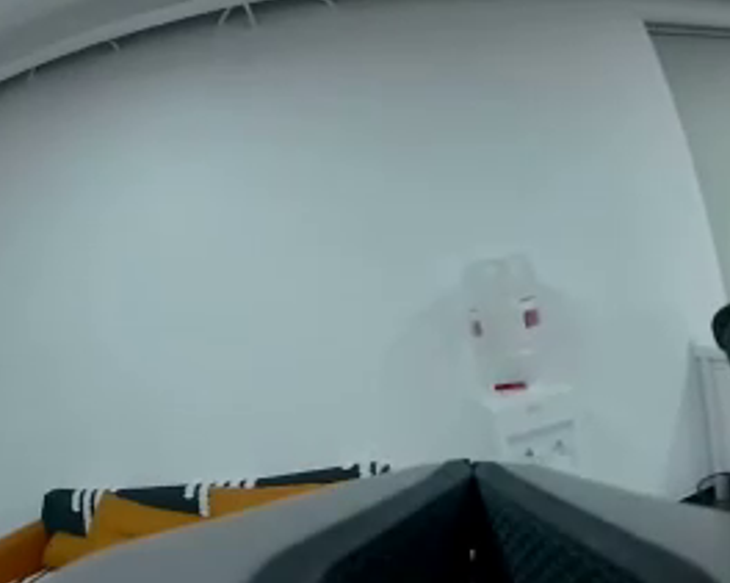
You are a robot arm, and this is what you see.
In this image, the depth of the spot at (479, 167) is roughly 170 cm.
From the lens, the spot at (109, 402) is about 182 cm away.
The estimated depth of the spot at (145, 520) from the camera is 159 cm.
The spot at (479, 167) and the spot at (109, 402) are 195 cm apart.
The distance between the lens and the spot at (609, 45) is 168 cm.
